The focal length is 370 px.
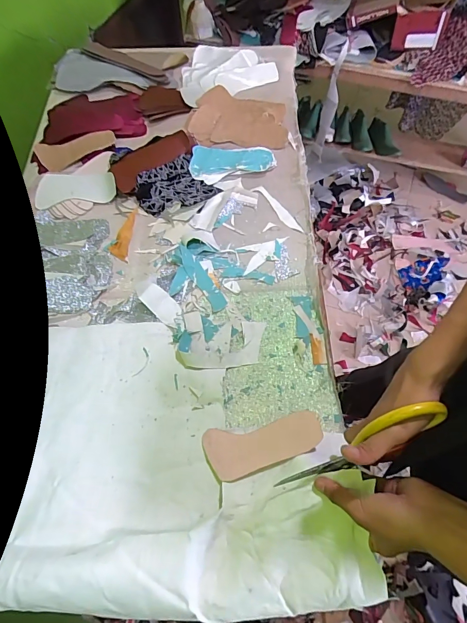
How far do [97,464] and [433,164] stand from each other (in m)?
1.686

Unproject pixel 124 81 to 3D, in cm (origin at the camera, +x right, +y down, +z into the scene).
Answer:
(-25.6, -54.2, 86.5)

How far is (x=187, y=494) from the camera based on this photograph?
49.3 centimetres

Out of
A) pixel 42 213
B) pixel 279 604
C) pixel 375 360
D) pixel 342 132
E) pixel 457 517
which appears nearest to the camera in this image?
pixel 457 517

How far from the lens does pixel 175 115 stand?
840mm

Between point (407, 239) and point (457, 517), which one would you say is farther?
point (407, 239)

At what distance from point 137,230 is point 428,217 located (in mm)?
1517

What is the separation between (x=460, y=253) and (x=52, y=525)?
5.757 feet

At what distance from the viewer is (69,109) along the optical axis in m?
0.811

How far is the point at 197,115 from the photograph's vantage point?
0.805 m

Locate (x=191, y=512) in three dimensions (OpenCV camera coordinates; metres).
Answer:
(-0.055, 0.262, 0.479)

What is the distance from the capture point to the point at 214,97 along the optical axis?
809mm

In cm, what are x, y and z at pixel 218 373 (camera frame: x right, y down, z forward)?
(-2.3, 9.6, 56.5)

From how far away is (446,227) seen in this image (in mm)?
1691

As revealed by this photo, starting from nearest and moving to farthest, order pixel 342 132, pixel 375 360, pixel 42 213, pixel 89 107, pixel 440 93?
pixel 42 213 → pixel 89 107 → pixel 440 93 → pixel 375 360 → pixel 342 132

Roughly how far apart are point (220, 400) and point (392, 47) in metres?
1.261

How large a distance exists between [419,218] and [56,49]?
1558mm

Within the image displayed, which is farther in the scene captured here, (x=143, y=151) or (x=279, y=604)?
(x=143, y=151)

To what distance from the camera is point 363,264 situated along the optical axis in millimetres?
1572

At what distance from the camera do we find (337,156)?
1800 millimetres

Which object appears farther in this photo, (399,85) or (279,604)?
(399,85)

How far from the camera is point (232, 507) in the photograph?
47.4cm

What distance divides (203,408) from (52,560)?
0.251 m
